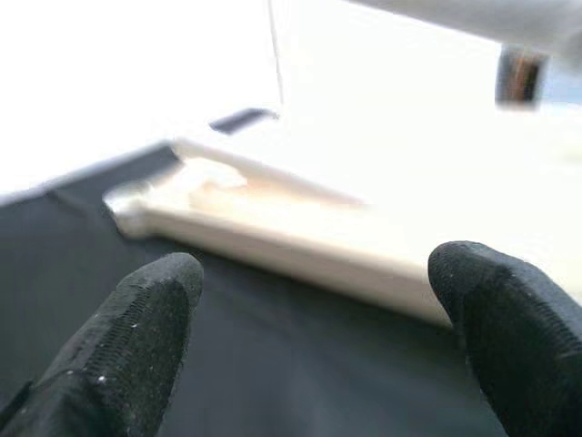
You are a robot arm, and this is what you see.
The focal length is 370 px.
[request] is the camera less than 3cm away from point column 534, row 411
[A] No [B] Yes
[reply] A
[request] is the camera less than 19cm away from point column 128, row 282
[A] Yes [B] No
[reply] A
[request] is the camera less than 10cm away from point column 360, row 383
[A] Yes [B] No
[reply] B
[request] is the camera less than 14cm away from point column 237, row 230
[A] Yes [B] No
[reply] B
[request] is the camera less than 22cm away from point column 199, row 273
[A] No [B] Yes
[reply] B
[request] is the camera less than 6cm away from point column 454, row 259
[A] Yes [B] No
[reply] B
